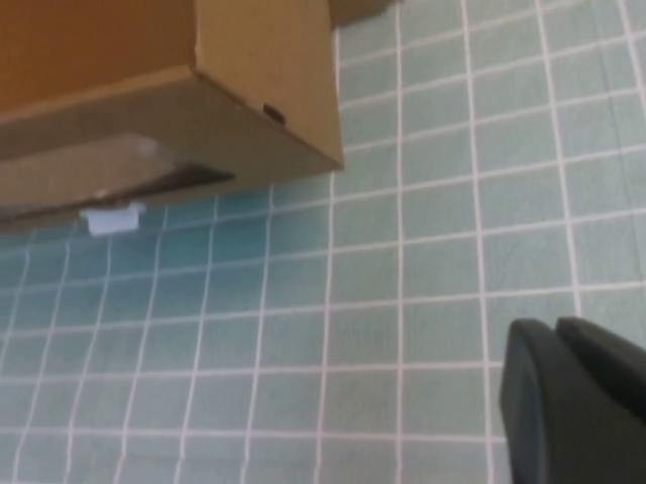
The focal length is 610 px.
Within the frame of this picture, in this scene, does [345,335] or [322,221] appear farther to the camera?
[322,221]

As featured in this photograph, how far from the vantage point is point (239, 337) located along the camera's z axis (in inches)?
15.89

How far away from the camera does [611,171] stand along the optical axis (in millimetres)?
338

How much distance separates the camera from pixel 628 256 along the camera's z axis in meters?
0.32

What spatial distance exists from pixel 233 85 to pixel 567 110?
23.7 centimetres

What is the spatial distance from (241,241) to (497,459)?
0.22 meters

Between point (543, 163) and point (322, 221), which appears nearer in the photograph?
point (543, 163)

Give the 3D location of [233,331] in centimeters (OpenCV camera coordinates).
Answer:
(-5.4, 5.1, 40.7)

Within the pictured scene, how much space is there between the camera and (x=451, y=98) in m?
0.41

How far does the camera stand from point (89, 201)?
1.028 ft

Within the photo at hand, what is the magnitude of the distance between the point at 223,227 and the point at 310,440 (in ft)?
0.56

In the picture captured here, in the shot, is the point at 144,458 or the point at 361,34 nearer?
the point at 144,458

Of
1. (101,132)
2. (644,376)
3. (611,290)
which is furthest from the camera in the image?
(611,290)

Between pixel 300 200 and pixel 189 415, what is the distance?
0.16 metres

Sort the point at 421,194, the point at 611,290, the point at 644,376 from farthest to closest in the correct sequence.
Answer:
the point at 421,194 > the point at 611,290 > the point at 644,376

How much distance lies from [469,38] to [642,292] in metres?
0.21

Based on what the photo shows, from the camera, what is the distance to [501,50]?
1.321 feet

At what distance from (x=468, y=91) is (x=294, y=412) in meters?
0.23

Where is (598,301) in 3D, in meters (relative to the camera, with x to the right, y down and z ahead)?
(0.146, 0.024, 0.316)

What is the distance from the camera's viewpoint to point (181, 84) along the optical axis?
19.5cm

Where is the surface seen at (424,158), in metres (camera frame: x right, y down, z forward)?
(0.072, -0.063, 0.395)

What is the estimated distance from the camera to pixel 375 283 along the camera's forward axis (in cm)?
37.5

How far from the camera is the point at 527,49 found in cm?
39.4
